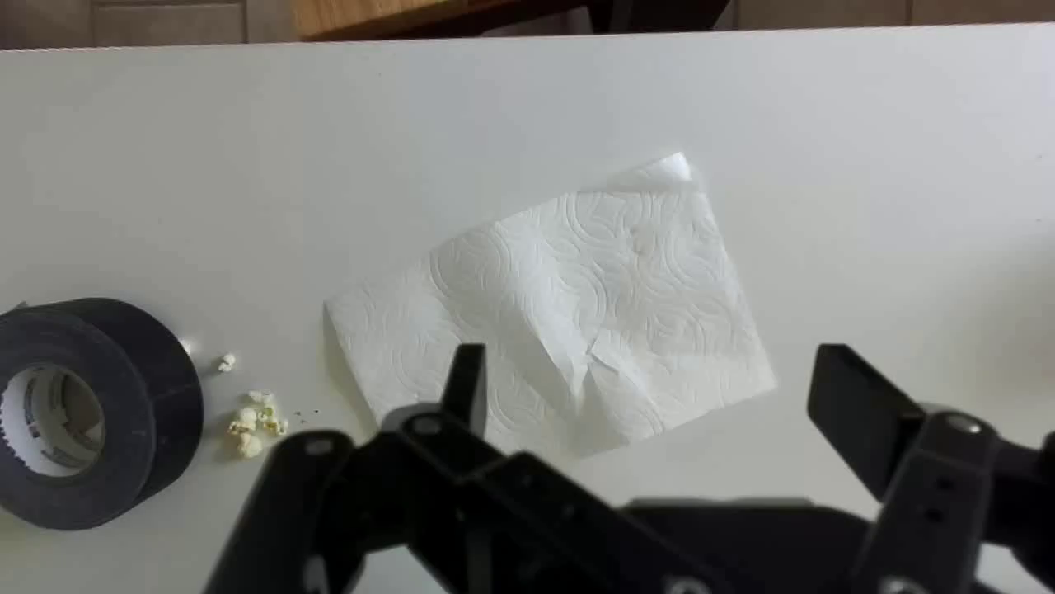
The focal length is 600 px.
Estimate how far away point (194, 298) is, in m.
0.45
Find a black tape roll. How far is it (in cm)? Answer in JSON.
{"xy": [156, 397], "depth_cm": 39.5}
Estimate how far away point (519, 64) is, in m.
0.42
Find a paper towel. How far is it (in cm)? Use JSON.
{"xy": [644, 280], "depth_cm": 42.6}
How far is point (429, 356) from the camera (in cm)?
44.0
